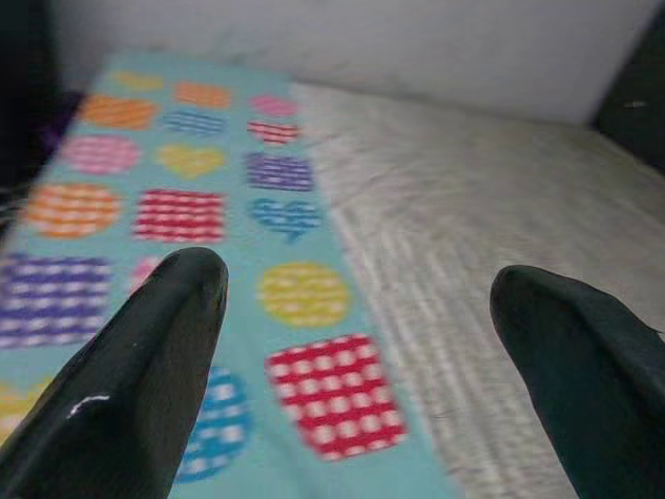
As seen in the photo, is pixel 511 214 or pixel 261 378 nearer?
pixel 261 378

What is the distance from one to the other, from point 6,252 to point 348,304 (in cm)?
45.1

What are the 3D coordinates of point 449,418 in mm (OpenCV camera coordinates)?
(137, 199, 500)

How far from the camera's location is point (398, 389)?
1.682ft

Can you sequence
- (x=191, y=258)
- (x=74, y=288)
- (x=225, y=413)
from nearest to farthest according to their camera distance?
(x=191, y=258)
(x=225, y=413)
(x=74, y=288)

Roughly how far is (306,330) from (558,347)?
492 mm

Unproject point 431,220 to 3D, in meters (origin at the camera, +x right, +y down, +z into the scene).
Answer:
(0.195, -0.058, 0.844)

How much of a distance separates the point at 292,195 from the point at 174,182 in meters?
0.209

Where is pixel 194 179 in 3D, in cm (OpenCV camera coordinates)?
(-24.8, -12.7, 77.0)

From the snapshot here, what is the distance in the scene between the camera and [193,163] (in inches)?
31.82

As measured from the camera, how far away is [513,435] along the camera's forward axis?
1.643ft

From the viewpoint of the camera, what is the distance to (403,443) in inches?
18.13

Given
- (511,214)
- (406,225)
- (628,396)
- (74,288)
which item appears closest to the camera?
(628,396)

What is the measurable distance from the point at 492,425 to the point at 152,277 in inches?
20.47

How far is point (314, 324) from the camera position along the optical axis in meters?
0.567

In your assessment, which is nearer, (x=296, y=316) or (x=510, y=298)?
(x=510, y=298)

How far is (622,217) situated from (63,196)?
1219mm

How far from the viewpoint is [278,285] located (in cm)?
61.1

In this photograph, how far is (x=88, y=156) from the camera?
2.462 feet

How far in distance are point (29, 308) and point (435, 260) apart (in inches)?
23.13

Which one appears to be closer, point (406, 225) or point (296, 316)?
point (296, 316)

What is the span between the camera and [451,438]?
0.480 meters

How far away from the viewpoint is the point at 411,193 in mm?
914
